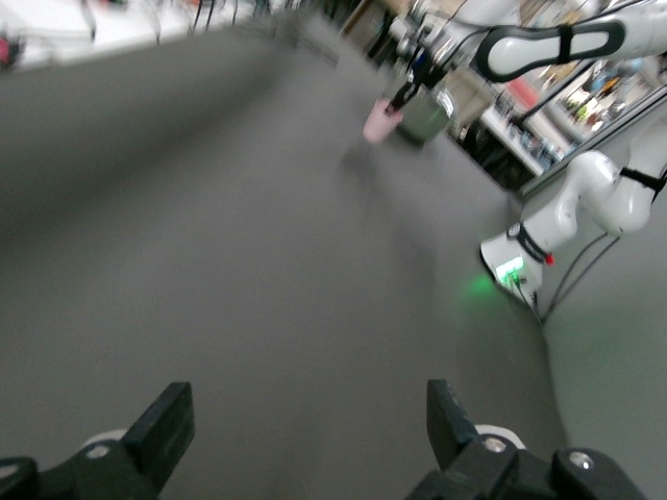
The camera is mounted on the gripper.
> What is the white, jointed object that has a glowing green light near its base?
It is a robotic arm.
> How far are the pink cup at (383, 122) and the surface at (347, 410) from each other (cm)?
75.5 centimetres
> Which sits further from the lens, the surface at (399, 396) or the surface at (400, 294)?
the surface at (400, 294)
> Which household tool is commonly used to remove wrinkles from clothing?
A clothes iron
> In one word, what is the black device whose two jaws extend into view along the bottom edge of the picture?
Gripper
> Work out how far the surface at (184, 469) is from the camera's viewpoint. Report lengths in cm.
40.0 centimetres
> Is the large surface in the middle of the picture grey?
Yes, the large surface in the middle of the picture is grey.
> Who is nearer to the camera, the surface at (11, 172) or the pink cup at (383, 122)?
the surface at (11, 172)
